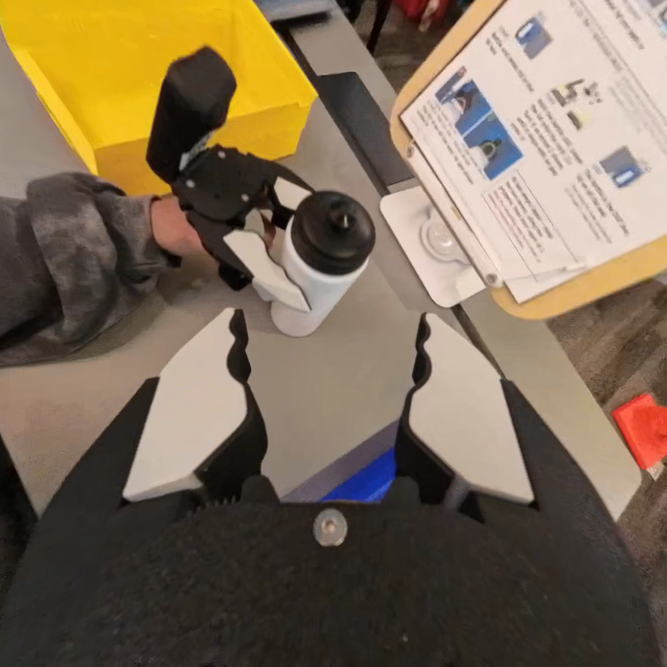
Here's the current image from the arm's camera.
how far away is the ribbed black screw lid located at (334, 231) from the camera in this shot Close to 8.0 inches.
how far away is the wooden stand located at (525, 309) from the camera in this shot Close to 13.8 inches.
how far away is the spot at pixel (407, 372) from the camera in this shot Close to 16.9 inches.
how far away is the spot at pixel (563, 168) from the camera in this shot Close to 11.7 inches.
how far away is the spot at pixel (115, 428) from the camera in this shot Close to 2.8 inches.
